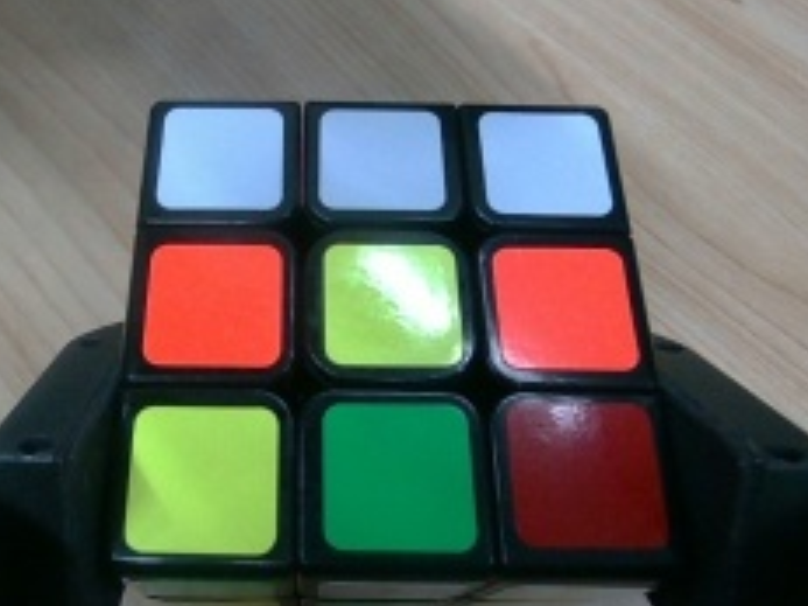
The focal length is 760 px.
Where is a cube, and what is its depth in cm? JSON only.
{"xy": [390, 334], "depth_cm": 7.1}
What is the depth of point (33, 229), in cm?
16.4
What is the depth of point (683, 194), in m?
0.177
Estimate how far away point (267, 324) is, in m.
0.072
